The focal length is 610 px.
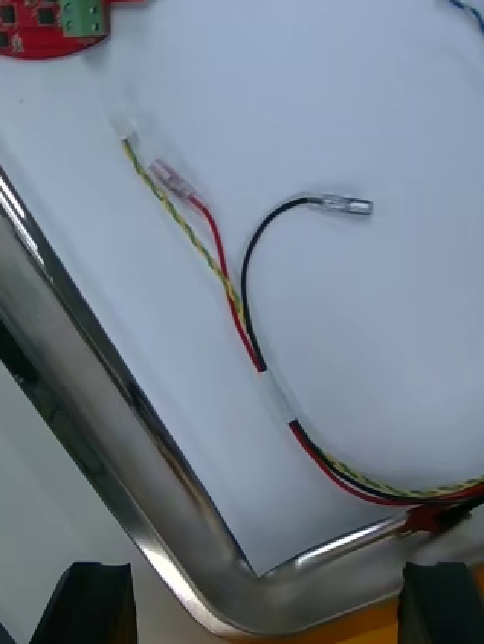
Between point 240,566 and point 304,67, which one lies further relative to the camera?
point 240,566

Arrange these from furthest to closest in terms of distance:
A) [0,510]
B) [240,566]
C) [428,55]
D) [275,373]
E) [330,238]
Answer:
1. [0,510]
2. [240,566]
3. [275,373]
4. [330,238]
5. [428,55]

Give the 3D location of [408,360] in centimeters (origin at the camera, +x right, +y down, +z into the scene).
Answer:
(6.1, 1.4, 21.8)

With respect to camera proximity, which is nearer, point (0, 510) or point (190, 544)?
point (190, 544)

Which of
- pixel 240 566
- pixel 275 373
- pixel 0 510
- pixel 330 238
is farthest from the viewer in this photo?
pixel 0 510

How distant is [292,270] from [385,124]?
0.059 m

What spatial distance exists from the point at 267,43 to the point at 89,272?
0.104 m

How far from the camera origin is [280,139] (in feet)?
0.655

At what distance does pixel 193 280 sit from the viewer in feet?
0.727

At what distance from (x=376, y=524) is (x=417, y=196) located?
131 mm

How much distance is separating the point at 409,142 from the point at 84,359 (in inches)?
5.45

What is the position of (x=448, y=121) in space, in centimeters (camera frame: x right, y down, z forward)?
(6.7, -6.5, 18.9)

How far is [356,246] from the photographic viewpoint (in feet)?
0.680

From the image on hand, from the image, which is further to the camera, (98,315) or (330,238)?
(98,315)

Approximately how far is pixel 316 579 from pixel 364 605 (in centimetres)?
2.4

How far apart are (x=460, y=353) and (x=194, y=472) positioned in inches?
4.51

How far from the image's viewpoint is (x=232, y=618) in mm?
237

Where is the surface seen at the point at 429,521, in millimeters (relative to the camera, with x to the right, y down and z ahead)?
(72, 76, 231)

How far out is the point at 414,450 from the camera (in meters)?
0.230

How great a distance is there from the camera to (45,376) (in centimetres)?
21.3

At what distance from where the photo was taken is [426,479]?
233 millimetres

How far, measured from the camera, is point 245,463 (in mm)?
244

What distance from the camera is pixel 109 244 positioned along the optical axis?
22.2cm
